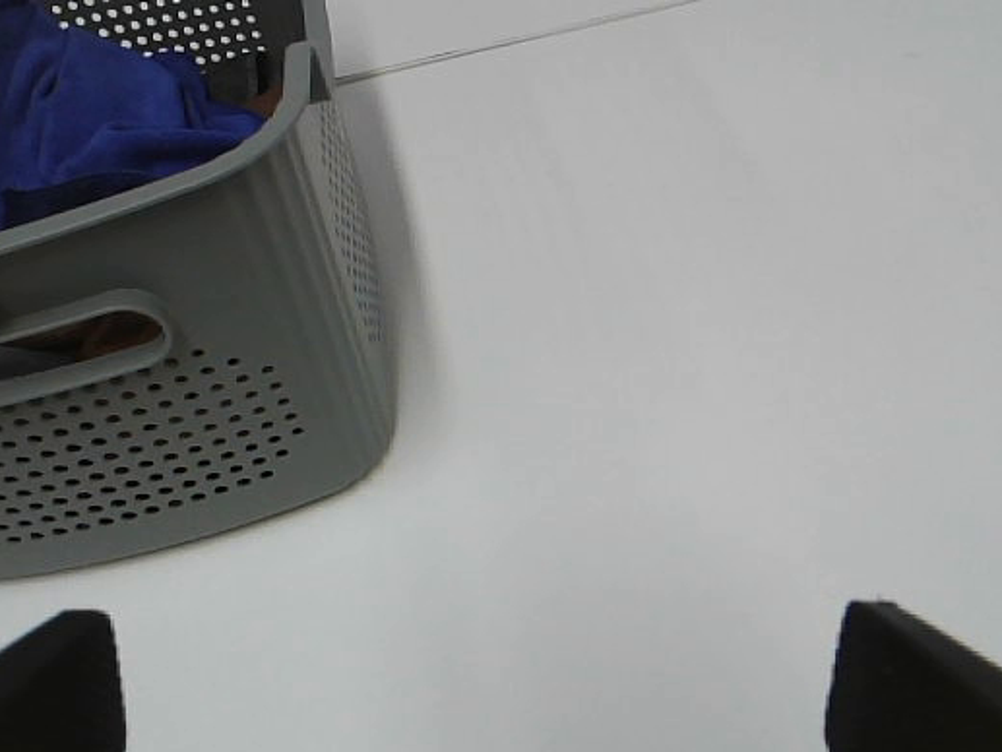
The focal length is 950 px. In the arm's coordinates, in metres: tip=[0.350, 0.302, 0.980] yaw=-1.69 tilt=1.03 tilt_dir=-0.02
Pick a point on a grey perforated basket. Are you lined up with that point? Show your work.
Grey perforated basket: pixel (152, 415)
Spot straight below the gripper: below the picture
Offset right in the picture ≈ -0.150 m
Offset up in the picture ≈ 0.182 m
Picture right, in the arm's axes = (cos(yaw), sin(yaw)) = (cos(-1.69), sin(-1.69)) = (-0.119, -0.993)
Picture up, in the arm's axes = (-sin(yaw), cos(yaw)) = (0.993, -0.119)
Move = offset right * picture right + offset up * picture up = -0.150 * (-0.119, -0.993) + 0.182 * (0.993, -0.119) = (0.199, 0.127) m
New position = tip + move = (0.350, 0.302) + (0.199, 0.127) = (0.549, 0.429) m
Distance to move = sqrt(0.199^2 + 0.127^2) = 0.236 m
Lined up (within 0.02 m)? 0.236 >= 0.02, so no
